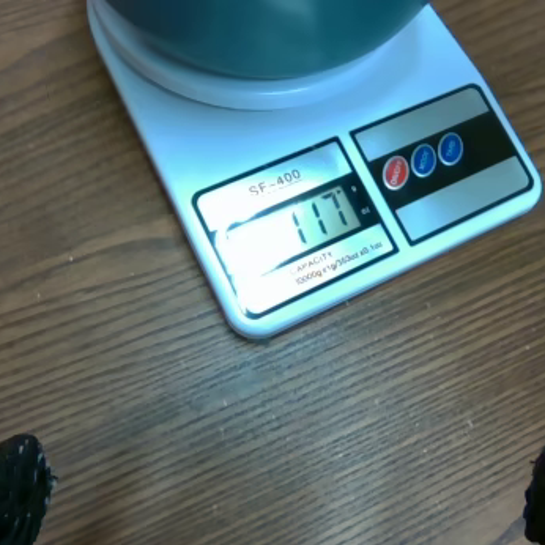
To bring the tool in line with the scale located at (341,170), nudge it right.
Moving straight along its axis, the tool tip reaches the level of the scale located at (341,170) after 6 in.
